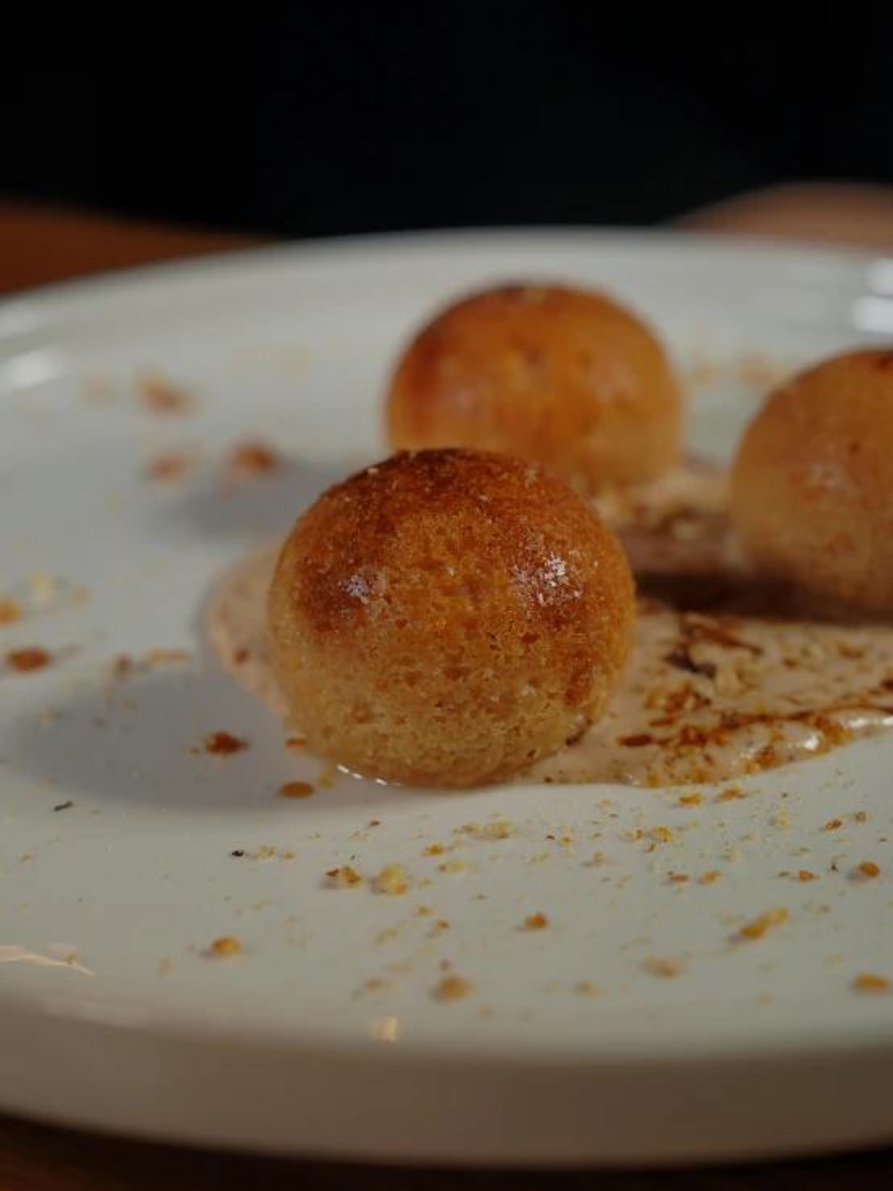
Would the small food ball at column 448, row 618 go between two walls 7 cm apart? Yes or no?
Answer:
yes
